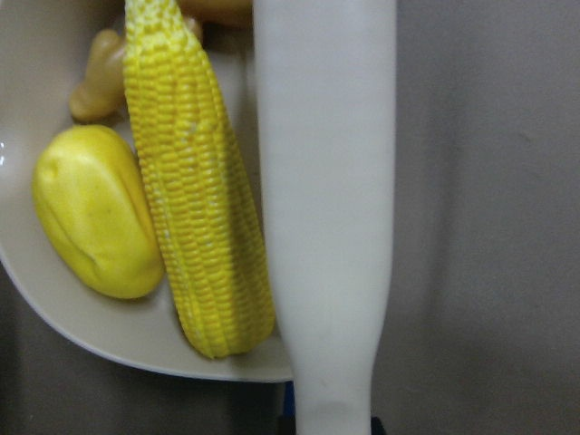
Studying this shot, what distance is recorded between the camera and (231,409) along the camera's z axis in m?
0.27

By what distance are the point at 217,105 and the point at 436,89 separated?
0.383 ft

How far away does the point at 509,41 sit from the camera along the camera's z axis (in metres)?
0.21

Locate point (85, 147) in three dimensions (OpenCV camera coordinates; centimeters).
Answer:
(-10.4, -3.5, 21.2)

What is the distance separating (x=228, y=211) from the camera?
0.668 ft

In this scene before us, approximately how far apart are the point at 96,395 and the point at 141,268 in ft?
0.40

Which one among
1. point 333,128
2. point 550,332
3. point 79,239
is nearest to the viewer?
point 333,128

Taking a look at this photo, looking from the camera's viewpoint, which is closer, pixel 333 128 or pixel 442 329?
pixel 333 128

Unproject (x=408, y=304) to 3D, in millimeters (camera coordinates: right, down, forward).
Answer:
(68, 52, 244)

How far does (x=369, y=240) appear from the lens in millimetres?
110

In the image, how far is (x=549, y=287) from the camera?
23.2 centimetres

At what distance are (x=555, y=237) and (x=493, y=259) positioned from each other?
0.03m

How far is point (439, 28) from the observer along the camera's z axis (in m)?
0.22

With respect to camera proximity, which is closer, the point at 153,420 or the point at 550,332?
the point at 550,332

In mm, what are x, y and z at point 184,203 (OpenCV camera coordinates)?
(-51, -6, 200)

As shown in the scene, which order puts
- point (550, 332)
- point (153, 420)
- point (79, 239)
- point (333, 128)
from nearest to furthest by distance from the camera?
point (333, 128) → point (79, 239) → point (550, 332) → point (153, 420)

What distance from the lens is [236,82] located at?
0.767 feet

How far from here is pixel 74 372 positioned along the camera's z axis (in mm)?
281

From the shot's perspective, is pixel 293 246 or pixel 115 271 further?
pixel 115 271

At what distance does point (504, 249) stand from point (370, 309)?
15.3cm

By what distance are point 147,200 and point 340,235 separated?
14.3cm

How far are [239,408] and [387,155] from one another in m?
0.22

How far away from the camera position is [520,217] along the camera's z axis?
0.748ft
